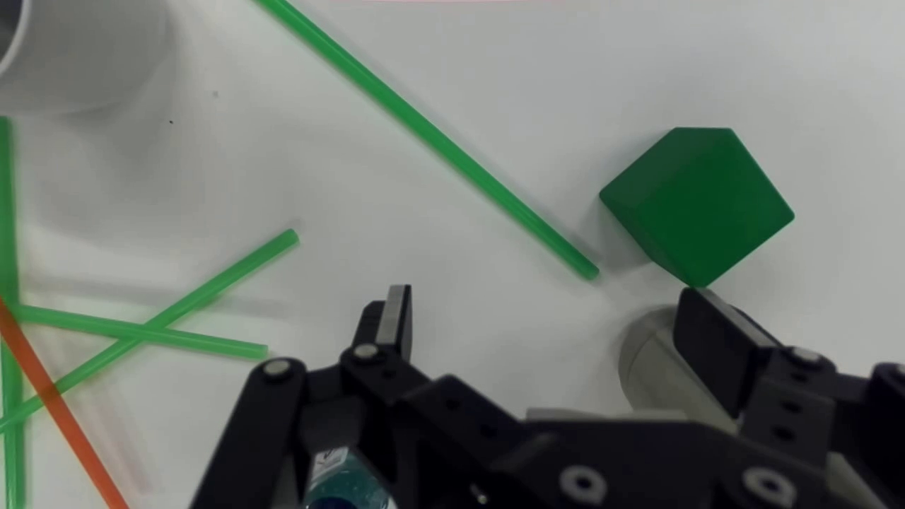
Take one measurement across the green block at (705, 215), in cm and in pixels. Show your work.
Real span ≈ 6.6 cm
Edges: (652, 146), (740, 260)
Span in the image = √((740 - 652)² + (260 - 146)²) = 144 px
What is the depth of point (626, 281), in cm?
26.1
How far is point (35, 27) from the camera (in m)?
0.14
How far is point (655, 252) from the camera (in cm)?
22.8
